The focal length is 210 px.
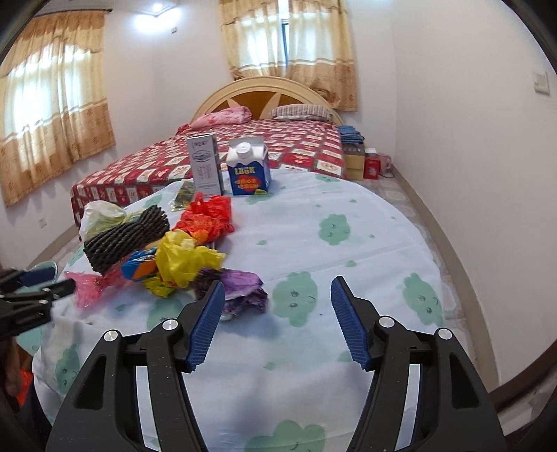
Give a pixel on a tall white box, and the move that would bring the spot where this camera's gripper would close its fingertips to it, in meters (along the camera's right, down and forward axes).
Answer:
(205, 165), offset (-0.139, -0.161, 0.267)

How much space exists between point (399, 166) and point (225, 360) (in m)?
2.492

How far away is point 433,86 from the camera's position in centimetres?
100.0

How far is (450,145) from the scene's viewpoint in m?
0.969

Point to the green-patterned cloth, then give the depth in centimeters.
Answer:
[348, 243], 26.1 centimeters

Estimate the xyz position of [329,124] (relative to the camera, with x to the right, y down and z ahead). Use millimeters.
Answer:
(488, -943, 1761)

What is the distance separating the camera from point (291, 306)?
0.191 m

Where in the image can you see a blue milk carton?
[249, 170]

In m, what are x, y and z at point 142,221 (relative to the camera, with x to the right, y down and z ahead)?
(-0.168, -0.009, 0.235)

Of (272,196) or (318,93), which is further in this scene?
(318,93)

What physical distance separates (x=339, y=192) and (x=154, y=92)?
10.700 feet

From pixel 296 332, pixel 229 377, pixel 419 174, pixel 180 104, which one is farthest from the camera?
pixel 180 104

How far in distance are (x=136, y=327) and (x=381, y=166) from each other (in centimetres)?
258.2

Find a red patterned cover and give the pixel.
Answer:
(296, 146)

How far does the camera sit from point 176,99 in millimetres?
2425

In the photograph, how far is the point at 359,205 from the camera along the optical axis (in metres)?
0.337

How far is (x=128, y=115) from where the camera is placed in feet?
6.519

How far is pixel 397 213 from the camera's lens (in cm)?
30.9

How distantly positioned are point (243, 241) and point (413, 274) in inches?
8.56

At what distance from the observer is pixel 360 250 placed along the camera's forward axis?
0.246 metres

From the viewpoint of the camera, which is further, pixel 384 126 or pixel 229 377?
pixel 384 126
